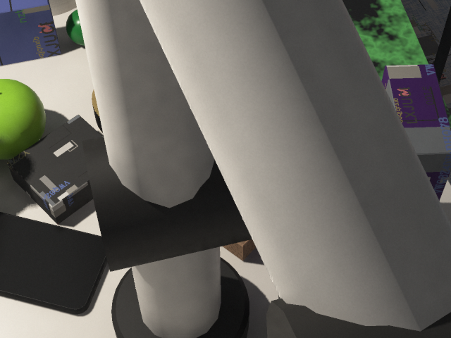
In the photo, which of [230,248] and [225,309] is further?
[230,248]

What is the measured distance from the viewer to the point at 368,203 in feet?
0.84

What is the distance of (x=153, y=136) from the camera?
1.391ft

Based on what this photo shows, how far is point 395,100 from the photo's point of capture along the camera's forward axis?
1.892 ft

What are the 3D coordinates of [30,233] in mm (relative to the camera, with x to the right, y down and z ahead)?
(-177, 59, 720)

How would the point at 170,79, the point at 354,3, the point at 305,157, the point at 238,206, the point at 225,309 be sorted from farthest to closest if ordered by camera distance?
the point at 354,3 → the point at 225,309 → the point at 170,79 → the point at 238,206 → the point at 305,157

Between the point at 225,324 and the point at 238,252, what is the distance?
85 millimetres

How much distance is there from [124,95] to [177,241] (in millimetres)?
120

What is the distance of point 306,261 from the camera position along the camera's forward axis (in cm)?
26.1

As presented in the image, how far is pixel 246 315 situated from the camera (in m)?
0.64

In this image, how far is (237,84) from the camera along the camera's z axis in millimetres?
261

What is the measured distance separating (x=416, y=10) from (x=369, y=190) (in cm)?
213.0

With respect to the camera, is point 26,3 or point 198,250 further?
point 26,3

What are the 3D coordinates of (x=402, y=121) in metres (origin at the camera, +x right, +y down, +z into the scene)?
(0.126, -0.034, 0.565)

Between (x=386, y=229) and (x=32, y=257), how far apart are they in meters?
0.51

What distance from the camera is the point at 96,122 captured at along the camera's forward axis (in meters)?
0.80

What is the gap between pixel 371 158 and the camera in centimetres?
25.8
